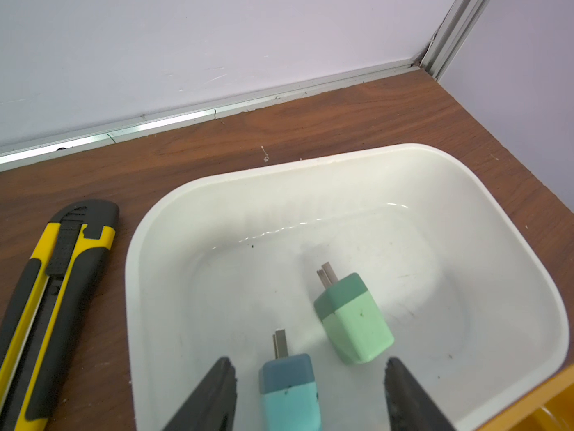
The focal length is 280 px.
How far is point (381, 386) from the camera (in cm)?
18.6
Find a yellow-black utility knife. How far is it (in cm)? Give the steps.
Position in the image: (60, 275)
Opposite edges: (8, 305), (79, 330)
Apparent span = √((79 - 8)² + (330 - 305)²) = 75 px
Actual span ≈ 4.1 cm
Depth = focal length × actual span / apparent span = 280 × 4.1 / 75 = 15.3 cm
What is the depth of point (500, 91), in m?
0.40
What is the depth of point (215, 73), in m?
0.28
